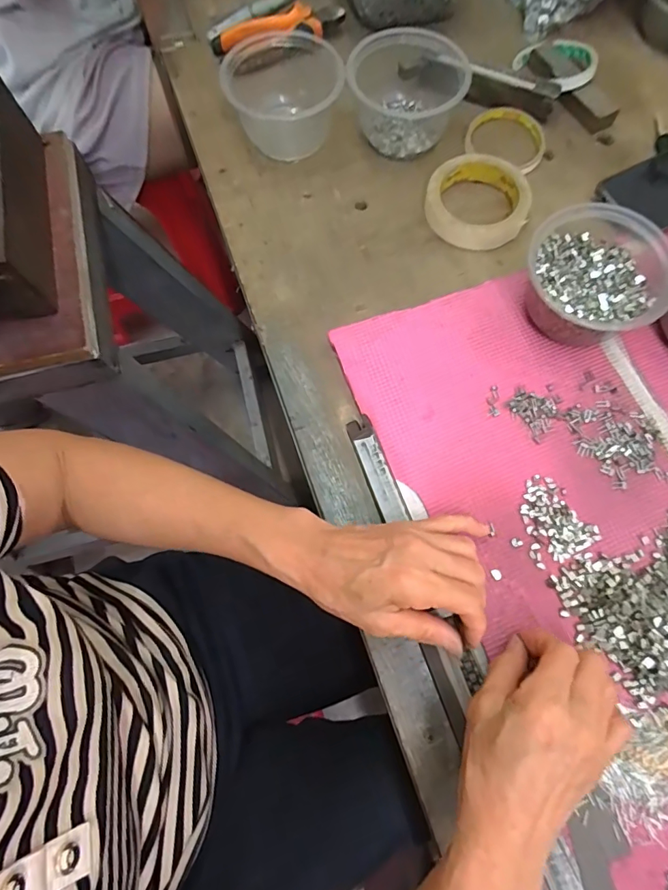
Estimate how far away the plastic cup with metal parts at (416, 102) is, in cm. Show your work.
Endpoints: (408, 27), (408, 160)
Real span: about 13.6 cm
Span in pixels = 160 - 27 = 133 px
Focal length: about 470 px
Distance = focal length * real span / span in pixels = 470 * 13.6 / 133 = 48.1 cm
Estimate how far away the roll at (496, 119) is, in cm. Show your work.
Endpoints: (470, 122), (545, 151)
Real span: about 8.7 cm
Span in pixels = sqrt((545 - 470)^2 + (151 - 122)^2) = 80 px
Distance = focal length * real span / span in pixels = 470 * 8.7 / 80 = 51.1 cm
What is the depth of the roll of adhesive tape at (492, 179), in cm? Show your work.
Endpoints: (424, 202), (532, 202)
Real span: about 10.5 cm
Span in pixels = 532 - 424 = 108 px
Distance = focal length * real span / span in pixels = 470 * 10.5 / 108 = 45.7 cm
